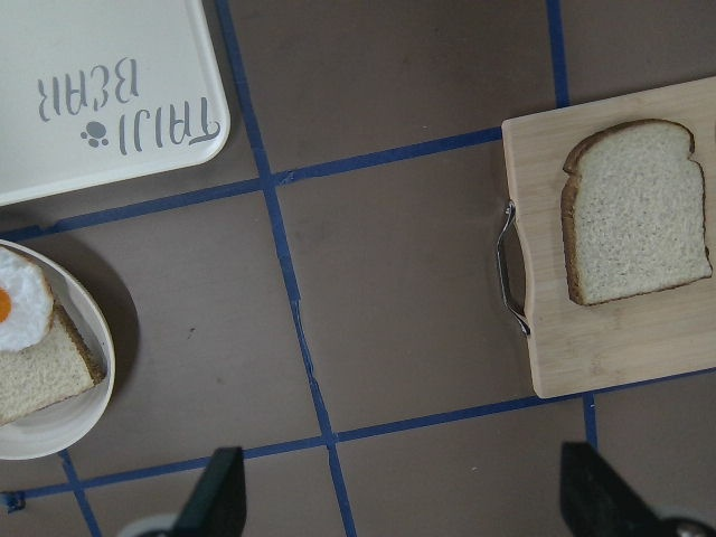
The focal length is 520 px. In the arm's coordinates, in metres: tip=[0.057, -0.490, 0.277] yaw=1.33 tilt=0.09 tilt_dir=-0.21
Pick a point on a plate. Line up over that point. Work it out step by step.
Plate: pixel (50, 430)
Going straight down, the gripper lands at: (373, 268)
Gap right in the image ≈ -0.291 m
Gap up in the image ≈ -0.140 m
Image right, in the arm's axes = (cos(yaw), sin(yaw)) = (cos(1.33), sin(1.33)) = (0.238, 0.971)
Image up, in the arm's axes = (-sin(yaw), cos(yaw)) = (-0.971, 0.238)
Move = gap right × image right + gap up × image up = -0.291 × (0.238, 0.971) + (-0.140) × (-0.971, 0.238) = (0.067, -0.316) m
Target = tip + move = (0.057, -0.490) + (0.067, -0.316) = (0.124, -0.806) m
Distance to move = √(0.067² + (-0.316)²) = 0.323 m
Lined up already (within 0.02 m)? 0.323 ≥ 0.02, so no
